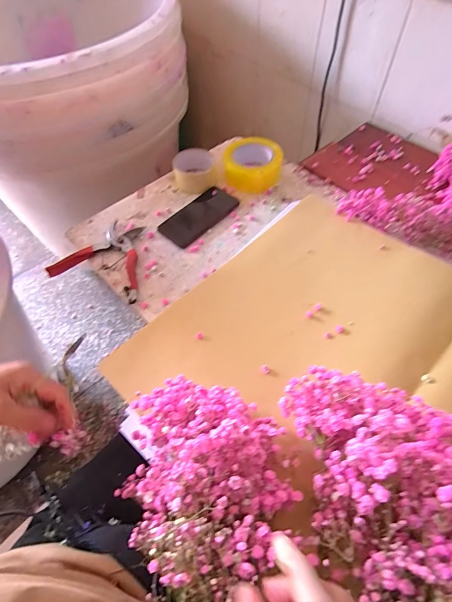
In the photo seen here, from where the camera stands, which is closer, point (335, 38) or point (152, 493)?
point (152, 493)

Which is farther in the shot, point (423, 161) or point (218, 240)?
point (423, 161)

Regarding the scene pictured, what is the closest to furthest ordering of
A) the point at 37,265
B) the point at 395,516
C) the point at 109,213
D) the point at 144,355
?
the point at 395,516
the point at 144,355
the point at 109,213
the point at 37,265

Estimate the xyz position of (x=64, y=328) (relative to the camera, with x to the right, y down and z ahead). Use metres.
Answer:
(-0.592, 0.102, 1.290)

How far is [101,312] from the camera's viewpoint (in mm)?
1317

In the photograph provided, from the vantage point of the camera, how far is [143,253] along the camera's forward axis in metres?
0.641

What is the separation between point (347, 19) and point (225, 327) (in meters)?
0.806

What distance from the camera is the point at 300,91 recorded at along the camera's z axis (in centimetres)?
103.3

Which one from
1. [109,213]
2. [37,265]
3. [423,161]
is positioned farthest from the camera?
[37,265]

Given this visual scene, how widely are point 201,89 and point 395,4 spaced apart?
859mm

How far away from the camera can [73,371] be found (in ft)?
3.891

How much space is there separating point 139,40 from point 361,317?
2.461ft

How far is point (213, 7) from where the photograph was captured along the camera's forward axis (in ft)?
3.739

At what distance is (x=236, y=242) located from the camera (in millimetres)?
657

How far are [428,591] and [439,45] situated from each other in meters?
0.913

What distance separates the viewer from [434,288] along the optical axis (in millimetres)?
549

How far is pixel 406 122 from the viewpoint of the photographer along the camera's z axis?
33.15 inches

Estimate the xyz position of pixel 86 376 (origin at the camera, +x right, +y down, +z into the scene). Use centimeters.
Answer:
(-46.5, 25.2, 117.6)

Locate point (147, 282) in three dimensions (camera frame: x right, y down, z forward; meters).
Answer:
(-0.134, -0.032, 0.604)

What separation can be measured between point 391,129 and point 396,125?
0.017 meters

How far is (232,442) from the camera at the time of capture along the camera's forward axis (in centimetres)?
35.4

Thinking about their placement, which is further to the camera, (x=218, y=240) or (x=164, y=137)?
(x=164, y=137)

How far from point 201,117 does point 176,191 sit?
0.972 m
